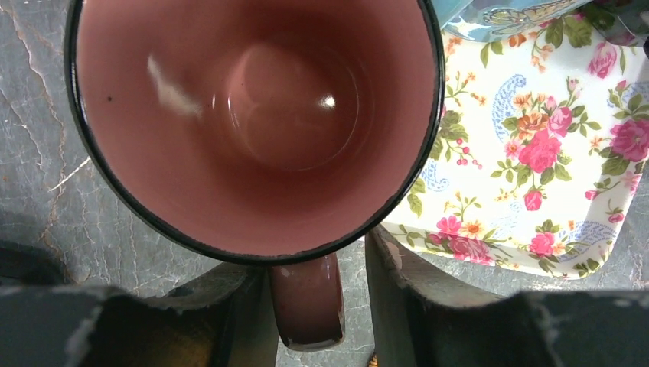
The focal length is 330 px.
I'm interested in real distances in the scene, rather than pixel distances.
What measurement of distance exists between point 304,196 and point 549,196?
0.595 ft

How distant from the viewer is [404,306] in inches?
2.74

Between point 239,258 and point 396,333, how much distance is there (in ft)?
0.137

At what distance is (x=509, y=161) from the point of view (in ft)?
0.665

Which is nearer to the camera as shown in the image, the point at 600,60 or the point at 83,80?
the point at 83,80

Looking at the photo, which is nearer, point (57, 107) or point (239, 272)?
point (239, 272)

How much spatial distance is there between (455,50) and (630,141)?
0.121 meters

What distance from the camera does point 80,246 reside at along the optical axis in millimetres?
205

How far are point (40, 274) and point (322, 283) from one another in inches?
7.48

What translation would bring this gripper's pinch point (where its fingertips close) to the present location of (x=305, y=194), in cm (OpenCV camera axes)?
(-0.5, -1.5, -4.6)

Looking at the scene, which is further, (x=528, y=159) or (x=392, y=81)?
(x=528, y=159)

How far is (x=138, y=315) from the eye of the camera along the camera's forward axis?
1.51 inches

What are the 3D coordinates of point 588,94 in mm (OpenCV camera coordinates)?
(156, -54, 197)

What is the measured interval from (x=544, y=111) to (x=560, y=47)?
0.121 feet

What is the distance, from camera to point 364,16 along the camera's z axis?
0.089 metres

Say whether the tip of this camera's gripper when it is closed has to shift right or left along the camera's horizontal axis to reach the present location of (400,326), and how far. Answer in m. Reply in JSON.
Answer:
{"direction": "right", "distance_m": 0.018}

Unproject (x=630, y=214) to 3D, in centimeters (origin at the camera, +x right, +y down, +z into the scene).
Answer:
(19.8, 2.0, 21.6)

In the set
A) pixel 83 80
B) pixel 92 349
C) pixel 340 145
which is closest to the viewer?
pixel 92 349

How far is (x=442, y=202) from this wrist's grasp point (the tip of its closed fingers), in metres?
0.092

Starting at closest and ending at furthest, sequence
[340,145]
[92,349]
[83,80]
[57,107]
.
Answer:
[92,349] → [83,80] → [340,145] → [57,107]

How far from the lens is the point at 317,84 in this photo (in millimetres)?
113

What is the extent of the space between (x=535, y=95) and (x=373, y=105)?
0.146 metres

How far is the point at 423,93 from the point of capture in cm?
7.9

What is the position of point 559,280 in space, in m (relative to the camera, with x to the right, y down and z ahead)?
(0.155, 0.065, 0.221)

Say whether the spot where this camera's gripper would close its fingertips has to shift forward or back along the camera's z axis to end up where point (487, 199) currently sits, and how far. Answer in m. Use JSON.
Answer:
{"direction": "forward", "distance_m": 0.057}

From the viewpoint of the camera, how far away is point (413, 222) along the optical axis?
0.208 m

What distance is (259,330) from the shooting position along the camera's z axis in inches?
3.38
